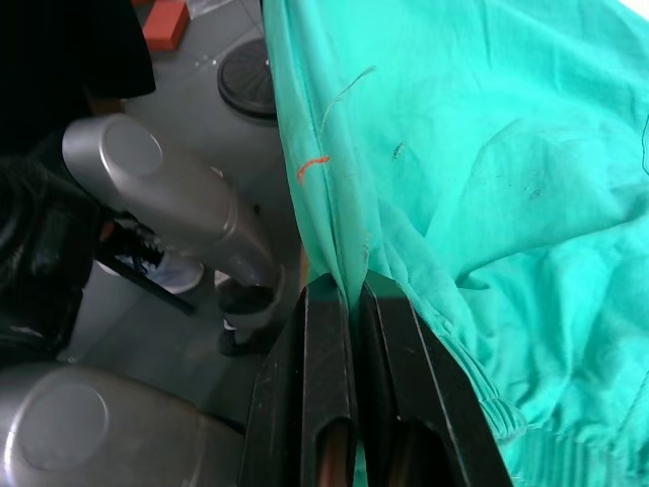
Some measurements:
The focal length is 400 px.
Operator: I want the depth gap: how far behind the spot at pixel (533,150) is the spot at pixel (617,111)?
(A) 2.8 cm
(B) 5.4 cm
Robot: A
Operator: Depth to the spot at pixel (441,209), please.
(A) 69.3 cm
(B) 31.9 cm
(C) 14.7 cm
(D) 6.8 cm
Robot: C
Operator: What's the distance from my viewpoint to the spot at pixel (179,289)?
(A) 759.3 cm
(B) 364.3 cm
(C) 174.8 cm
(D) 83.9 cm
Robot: D
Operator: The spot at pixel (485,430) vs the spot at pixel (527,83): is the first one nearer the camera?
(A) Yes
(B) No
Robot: A
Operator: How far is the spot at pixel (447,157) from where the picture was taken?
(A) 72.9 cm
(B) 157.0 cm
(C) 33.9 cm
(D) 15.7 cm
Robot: D
